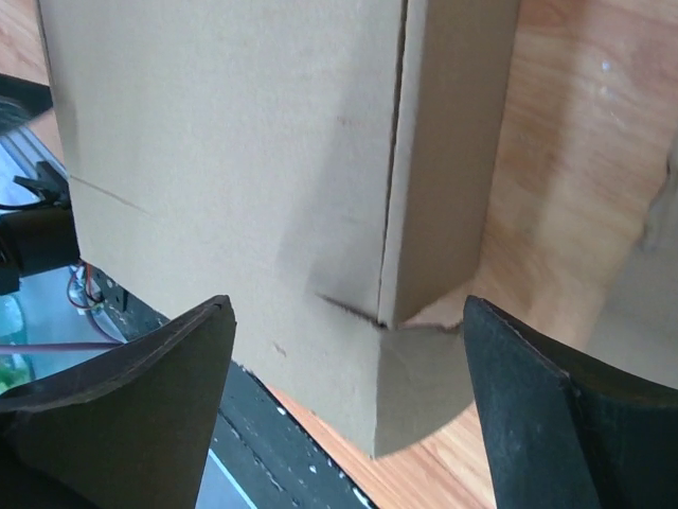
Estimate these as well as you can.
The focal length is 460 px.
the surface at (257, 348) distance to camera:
7.8 inches
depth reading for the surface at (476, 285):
7.4 inches
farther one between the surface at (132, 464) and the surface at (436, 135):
the surface at (436, 135)
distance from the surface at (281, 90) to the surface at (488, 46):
2.6 inches
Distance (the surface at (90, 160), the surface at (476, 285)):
9.0 inches
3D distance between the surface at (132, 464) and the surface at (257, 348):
4.6 inches
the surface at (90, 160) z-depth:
10.5 inches
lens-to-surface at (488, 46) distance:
5.5 inches
